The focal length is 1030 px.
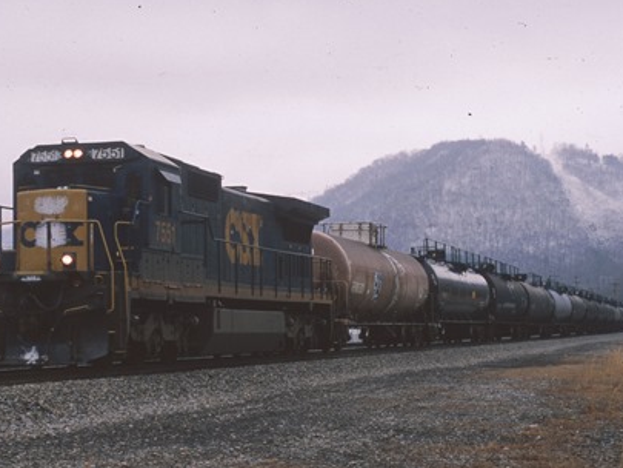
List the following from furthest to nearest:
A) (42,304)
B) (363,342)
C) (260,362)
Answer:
1. (363,342)
2. (260,362)
3. (42,304)

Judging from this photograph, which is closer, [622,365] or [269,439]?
[269,439]

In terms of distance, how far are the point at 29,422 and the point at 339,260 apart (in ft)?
59.0

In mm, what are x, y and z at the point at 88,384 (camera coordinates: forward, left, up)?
(14305, 3146, -2121)

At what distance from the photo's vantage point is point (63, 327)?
16765 mm

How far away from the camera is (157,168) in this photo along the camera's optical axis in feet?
62.0

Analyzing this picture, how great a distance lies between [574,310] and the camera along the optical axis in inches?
2615

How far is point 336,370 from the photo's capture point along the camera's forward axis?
2016cm

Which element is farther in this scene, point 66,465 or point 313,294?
point 313,294

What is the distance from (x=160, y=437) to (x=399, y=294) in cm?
2332

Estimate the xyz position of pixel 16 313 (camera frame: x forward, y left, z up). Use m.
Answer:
(16.78, 4.91, -1.32)

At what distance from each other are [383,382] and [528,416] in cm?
546

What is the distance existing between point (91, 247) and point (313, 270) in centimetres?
1043

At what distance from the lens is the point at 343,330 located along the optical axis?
28628 millimetres

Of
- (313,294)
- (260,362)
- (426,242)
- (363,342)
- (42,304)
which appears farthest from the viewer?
(426,242)

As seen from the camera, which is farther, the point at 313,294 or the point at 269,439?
the point at 313,294

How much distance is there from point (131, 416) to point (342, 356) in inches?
517

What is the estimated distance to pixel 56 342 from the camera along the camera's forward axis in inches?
660

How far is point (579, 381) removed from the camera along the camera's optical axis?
708 inches

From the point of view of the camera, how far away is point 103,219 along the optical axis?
17.9 metres

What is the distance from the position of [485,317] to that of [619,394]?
29544mm

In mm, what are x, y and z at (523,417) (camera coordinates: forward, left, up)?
(12034, -2427, -2111)

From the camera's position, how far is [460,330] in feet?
140
